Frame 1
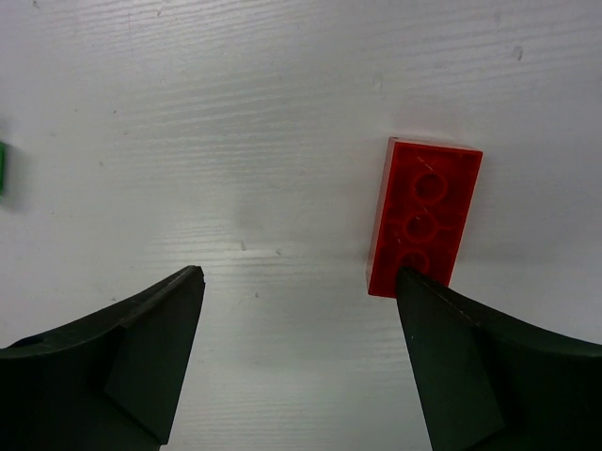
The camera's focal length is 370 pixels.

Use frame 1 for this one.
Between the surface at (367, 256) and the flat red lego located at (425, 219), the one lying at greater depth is the surface at (367, 256).
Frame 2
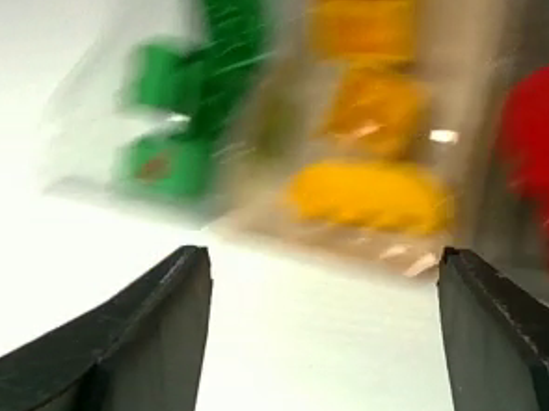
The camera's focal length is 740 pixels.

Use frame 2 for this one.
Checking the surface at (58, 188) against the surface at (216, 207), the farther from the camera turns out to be the surface at (58, 188).
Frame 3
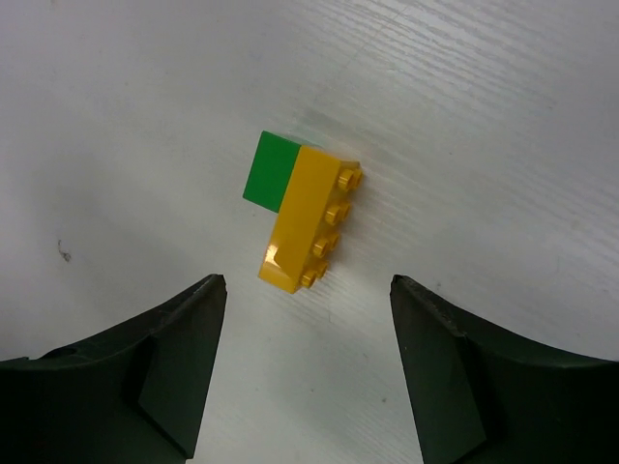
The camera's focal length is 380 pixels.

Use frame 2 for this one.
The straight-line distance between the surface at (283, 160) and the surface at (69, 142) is 135 millimetres.
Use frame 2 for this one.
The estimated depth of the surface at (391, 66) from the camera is 276 millimetres.
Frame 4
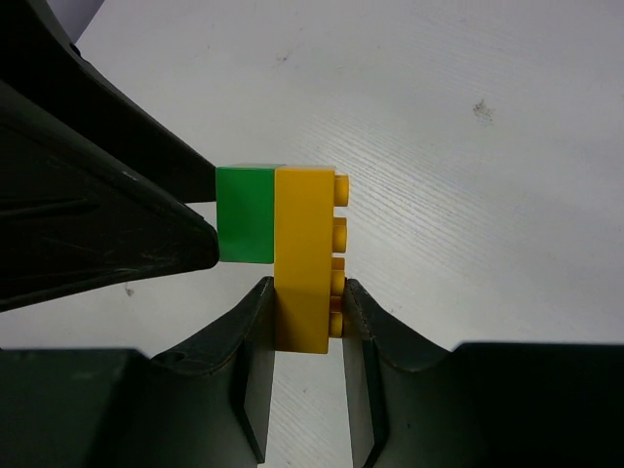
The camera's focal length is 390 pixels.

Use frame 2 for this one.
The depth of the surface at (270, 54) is 293 millimetres.
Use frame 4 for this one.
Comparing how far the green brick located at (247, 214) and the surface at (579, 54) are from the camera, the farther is the surface at (579, 54).
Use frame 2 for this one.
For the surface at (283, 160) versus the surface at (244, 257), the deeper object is the surface at (244, 257).
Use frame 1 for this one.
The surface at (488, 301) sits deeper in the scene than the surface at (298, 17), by 30 millimetres.
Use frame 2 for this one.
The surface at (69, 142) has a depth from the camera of 369 millimetres.
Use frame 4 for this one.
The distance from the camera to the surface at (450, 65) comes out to 324 millimetres.
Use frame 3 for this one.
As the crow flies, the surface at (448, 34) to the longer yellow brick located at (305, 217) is 98 millimetres.
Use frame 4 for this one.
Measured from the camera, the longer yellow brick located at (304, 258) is 125 millimetres away.
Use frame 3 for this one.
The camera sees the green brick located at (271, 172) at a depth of 166 millimetres.
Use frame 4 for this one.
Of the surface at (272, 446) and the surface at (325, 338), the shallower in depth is the surface at (325, 338).
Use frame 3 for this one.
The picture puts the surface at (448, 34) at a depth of 159 millimetres.
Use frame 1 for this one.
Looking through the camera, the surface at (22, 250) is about 188 millimetres away.
